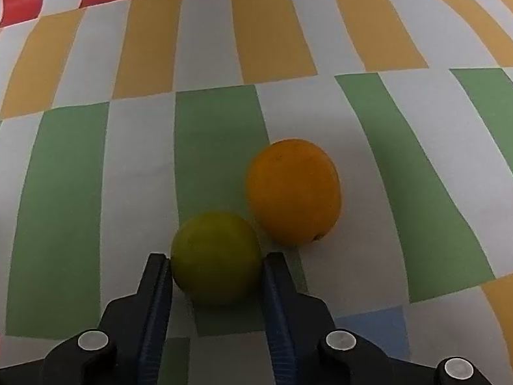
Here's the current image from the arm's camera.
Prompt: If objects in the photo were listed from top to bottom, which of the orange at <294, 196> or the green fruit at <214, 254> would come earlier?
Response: the orange

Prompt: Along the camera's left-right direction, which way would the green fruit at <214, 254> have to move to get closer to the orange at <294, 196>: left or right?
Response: right

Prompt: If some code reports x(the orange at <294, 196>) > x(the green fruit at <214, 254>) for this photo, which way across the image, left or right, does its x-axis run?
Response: right

